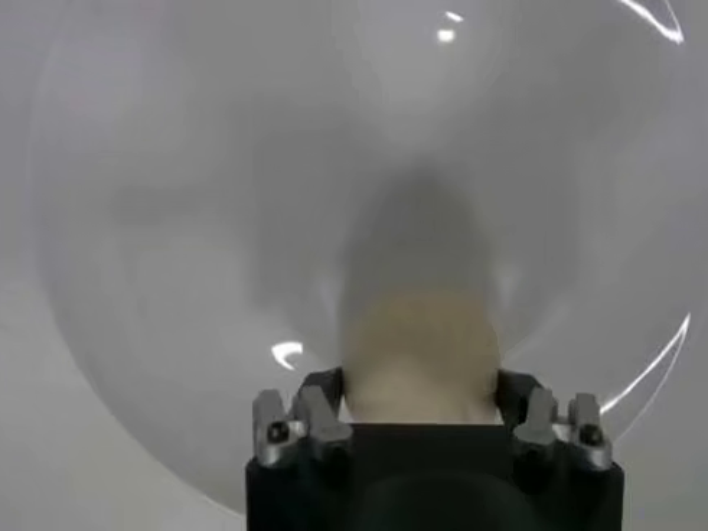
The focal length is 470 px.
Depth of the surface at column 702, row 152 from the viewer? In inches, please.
Approximately 8.7 in
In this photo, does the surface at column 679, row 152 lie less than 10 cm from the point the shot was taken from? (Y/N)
N
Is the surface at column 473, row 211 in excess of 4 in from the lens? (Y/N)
Y
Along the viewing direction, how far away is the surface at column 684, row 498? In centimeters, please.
Approximately 23.8 cm
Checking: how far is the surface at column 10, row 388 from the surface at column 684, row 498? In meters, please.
Approximately 0.350 m
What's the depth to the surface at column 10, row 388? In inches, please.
Approximately 9.5 in
